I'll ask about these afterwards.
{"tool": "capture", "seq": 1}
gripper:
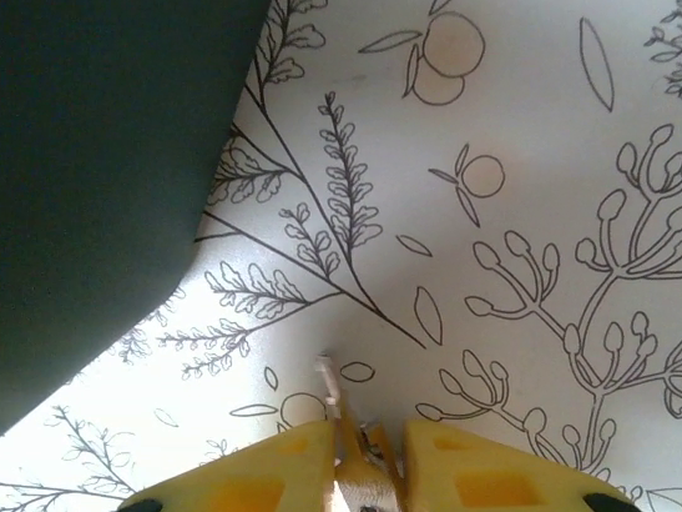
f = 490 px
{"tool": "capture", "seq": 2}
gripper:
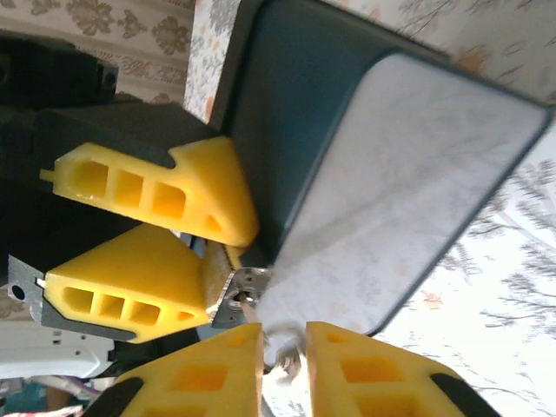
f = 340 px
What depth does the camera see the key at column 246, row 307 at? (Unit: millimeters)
about 111 millimeters
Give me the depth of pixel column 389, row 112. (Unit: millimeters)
about 98 millimeters
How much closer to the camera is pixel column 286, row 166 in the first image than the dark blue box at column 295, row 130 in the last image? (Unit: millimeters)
24 millimeters
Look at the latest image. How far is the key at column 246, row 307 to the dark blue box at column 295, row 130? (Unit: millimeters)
about 59 millimeters
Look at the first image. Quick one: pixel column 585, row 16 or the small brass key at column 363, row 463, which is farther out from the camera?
the small brass key at column 363, row 463
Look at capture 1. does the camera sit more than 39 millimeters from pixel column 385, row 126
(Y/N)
Y
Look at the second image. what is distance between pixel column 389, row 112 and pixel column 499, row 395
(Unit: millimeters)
about 164 millimeters
